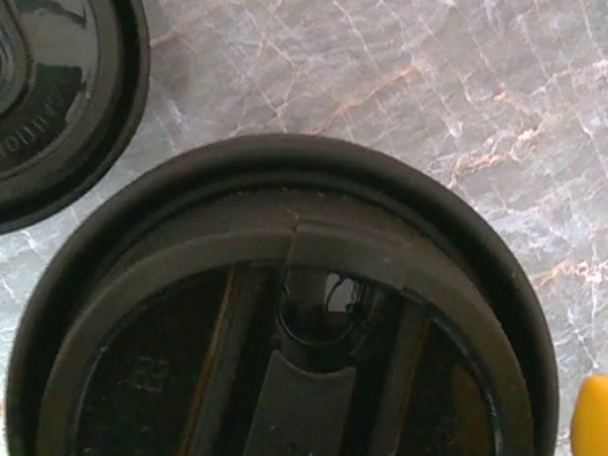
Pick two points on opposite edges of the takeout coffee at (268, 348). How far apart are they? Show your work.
Real size ≈ 8.6 cm
Endpoints: (13, 348), (552, 348)
Apparent size = 552 − 13 = 539 px
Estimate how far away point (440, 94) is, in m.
0.21
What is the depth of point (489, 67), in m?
0.21
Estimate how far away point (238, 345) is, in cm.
8.5
